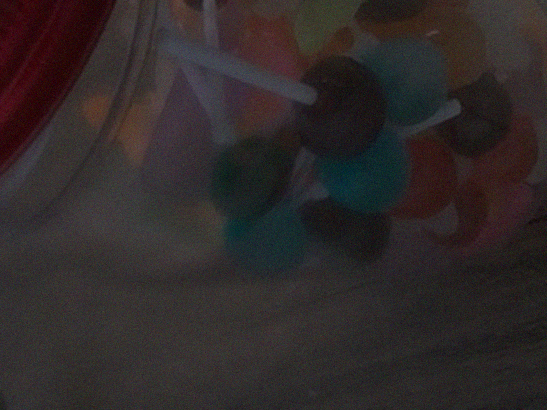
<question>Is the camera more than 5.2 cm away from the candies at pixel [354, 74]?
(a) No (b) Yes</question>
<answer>b</answer>
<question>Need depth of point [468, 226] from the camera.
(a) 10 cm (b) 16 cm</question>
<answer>b</answer>
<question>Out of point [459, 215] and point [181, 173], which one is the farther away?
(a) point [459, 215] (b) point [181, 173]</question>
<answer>a</answer>
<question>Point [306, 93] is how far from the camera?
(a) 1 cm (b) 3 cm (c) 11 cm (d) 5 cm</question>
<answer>c</answer>
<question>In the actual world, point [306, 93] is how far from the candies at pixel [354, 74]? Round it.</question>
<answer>1 cm</answer>
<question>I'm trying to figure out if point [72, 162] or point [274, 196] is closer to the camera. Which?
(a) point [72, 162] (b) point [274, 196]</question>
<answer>a</answer>
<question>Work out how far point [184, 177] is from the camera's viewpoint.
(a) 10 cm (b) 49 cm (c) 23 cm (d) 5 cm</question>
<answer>a</answer>
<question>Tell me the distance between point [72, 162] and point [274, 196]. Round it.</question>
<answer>3 cm</answer>
